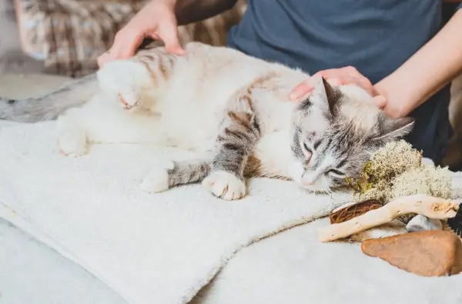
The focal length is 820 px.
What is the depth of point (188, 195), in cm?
95.5
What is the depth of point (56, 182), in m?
0.985
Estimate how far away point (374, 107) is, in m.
1.058
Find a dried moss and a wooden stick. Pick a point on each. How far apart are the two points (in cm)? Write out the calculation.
Dried moss: pixel (400, 175), depth: about 91.3 cm
Wooden stick: pixel (391, 214), depth: about 86.4 cm
Offset across the image: about 4.4 cm
Depth offset = 91.3 - 86.4 = 4.9 cm
Total distance = sqrt(offset across the image^2 + depth offset^2) = sqrt(4.4^2 + 4.9^2) = 6.6 cm
